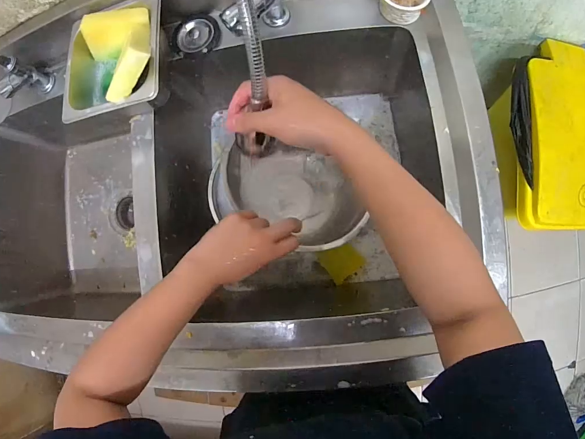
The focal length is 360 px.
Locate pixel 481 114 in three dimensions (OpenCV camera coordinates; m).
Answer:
(0.255, -0.139, 0.417)

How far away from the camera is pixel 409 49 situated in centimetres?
50.6

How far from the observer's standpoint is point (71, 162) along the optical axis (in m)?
0.81

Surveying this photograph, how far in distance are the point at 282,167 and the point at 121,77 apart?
27.8cm

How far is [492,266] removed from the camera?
1.359ft

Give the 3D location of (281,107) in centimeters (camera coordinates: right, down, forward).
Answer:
(-1.0, -10.2, 31.4)

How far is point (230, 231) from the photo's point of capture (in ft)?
1.29

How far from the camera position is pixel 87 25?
39.5 centimetres

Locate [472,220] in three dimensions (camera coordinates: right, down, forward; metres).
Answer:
(0.236, 0.003, 0.427)

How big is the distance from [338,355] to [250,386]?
0.425 feet

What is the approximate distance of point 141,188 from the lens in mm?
494

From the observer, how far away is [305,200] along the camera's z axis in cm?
53.8

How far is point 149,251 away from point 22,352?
1.207 ft

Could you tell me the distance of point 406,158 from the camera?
2.334ft

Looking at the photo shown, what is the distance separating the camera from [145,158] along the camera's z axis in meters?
0.50

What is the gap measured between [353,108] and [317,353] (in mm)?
528
